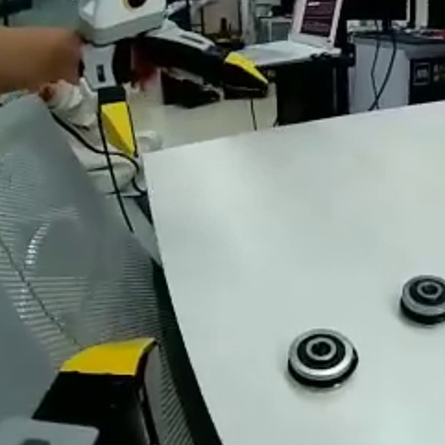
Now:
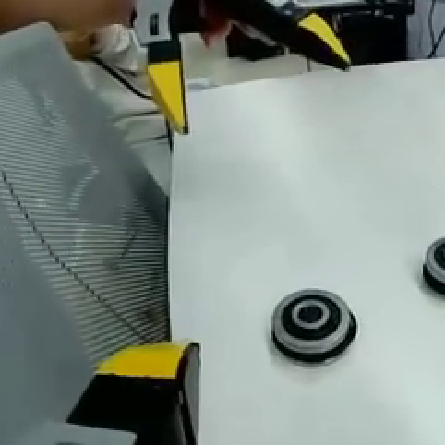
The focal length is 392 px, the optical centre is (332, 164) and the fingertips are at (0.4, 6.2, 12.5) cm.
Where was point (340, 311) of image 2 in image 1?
[344, 344]
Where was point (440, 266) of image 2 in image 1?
[414, 300]
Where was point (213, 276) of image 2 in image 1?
[218, 324]
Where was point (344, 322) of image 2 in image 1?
[348, 353]
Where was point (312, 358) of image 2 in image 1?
[323, 384]
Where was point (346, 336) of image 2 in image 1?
[350, 365]
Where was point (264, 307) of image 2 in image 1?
[275, 345]
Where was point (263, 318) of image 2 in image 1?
[276, 354]
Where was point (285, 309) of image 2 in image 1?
[299, 345]
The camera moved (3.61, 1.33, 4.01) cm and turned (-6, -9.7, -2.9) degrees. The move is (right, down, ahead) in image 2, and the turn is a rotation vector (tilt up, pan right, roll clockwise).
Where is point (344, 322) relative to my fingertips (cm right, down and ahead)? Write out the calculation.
Match in image 1: (348, 353)
Lens distortion: large, but it has little effect on this depth
Corrected for the turn = (348, 353) rotated by (6, 9.7, 2.9) degrees = (405, 310)
Disparity in x = 405 - 344 = 61 px
Pixels from centre = 405 - 332 = 73 px
Depth = (focal length * move right - pixels from centre * move ahead) / disparity = (392 * 3.61 - 73 * 4.01) / 61 = (1415.12 - 292.73) / 61 = 1122.39 / 61 = 18.4 cm
Right of the camera: about 0.6 cm
Down from the camera: about 7.9 cm
From the fingertips = (right, down, depth) - fingertips = (0.6, 7.9, 18.4) - (0.4, 6.2, 12.5) = (0.2, 1.7, 5.9) cm
Between the fingers? no
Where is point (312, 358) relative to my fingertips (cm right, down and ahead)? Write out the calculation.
Match in image 1: (323, 384)
Lens distortion: large, but it has little effect on this depth
Corrected for the turn = (323, 384) rotated by (6, 9.7, 2.9) degrees = (379, 335)
Disparity in x = 379 - 312 = 67 px
Pixels from centre = 379 - 332 = 47 px
Depth = (focal length * move right - pixels from centre * move ahead) / disparity = (392 * 3.61 - 47 * 4.01) / 67 = (1415.12 - 188.47) / 67 = 1226.65 / 67 = 18.3 cm
Right of the camera: about -1.0 cm
Down from the camera: about 9.9 cm
From the fingertips = (right, down, depth) - fingertips = (-1.0, 9.9, 18.3) - (0.4, 6.2, 12.5) = (-1.4, 3.7, 5.8) cm
Between the fingers? no
